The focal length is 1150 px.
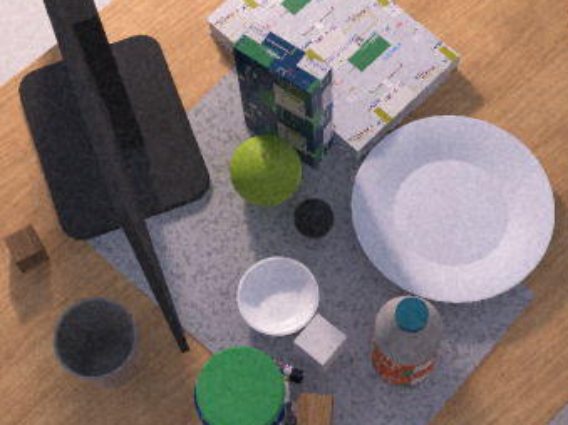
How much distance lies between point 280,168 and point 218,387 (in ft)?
0.847

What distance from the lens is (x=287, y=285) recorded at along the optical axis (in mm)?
1213

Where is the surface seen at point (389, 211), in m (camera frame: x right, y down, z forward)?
(0.113, -0.001, 1.237)

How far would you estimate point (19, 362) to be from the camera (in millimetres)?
1200

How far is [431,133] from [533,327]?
0.235 meters

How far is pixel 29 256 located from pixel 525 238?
52.0cm

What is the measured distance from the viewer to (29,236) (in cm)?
121.7

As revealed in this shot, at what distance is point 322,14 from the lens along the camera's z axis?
4.277ft

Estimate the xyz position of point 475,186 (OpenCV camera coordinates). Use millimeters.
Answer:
(206, -28, 1245)

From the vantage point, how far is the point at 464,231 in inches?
48.30

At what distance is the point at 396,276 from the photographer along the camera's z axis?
119.5cm

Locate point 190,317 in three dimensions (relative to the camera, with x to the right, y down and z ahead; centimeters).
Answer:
(-9.8, 10.9, 120.9)

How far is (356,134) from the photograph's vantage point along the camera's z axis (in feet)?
4.089

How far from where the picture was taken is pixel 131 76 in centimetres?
130.6

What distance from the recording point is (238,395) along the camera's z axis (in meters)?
1.044
